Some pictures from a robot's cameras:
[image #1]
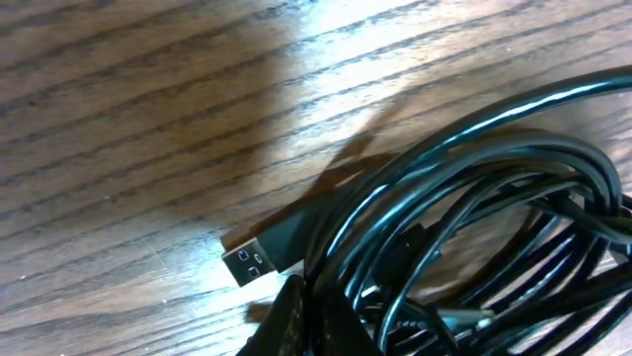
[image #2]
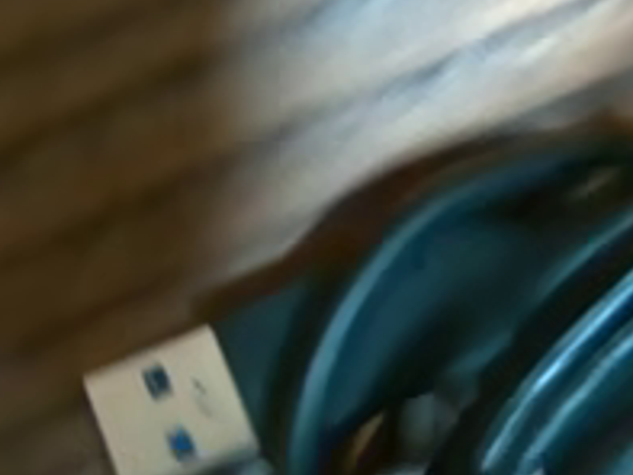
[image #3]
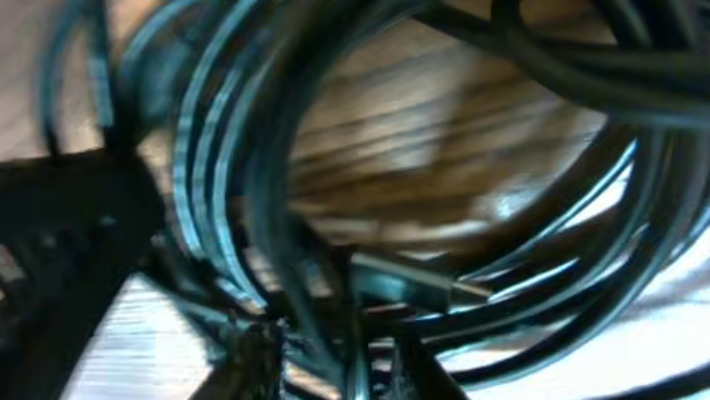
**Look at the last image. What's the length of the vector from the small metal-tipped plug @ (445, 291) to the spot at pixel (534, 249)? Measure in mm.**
21 millimeters

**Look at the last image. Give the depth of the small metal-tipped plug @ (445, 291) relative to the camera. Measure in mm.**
Somewhere near 106 millimeters.

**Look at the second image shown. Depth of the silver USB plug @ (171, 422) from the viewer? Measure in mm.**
Its depth is about 100 millimeters.

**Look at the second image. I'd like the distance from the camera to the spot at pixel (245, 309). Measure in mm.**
Its depth is about 98 millimeters.

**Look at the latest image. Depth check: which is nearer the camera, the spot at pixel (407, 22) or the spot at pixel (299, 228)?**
The spot at pixel (407, 22).

